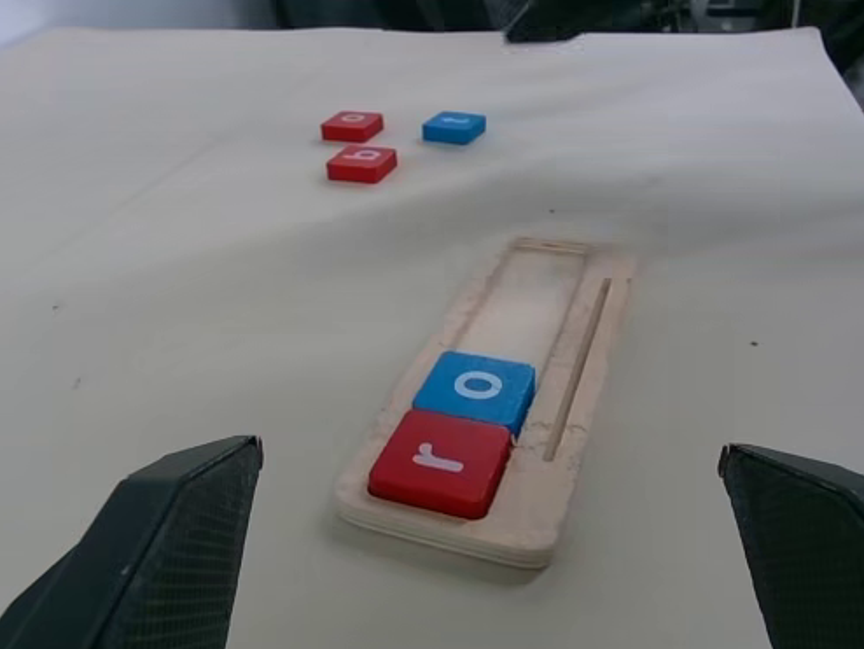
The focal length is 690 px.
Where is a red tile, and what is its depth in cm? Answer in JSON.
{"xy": [441, 462], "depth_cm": 17.0}
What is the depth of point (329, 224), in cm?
32.1
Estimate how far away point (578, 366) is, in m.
0.209
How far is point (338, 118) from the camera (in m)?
0.423
